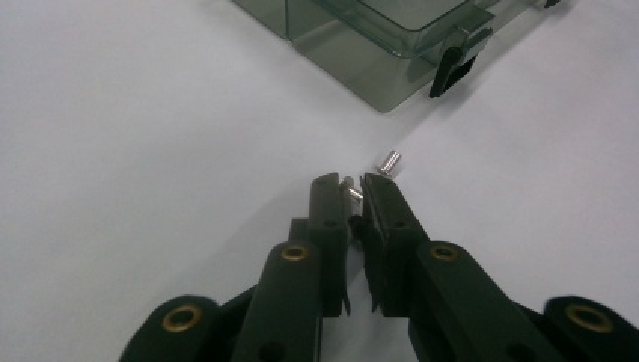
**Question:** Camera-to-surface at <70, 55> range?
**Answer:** Approx. 0.147 metres

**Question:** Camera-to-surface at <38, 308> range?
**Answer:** Approx. 0.092 metres

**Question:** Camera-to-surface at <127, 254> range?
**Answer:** Approx. 0.102 metres

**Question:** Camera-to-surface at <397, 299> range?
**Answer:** Approx. 0.062 metres

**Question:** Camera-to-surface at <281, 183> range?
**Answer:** Approx. 0.119 metres

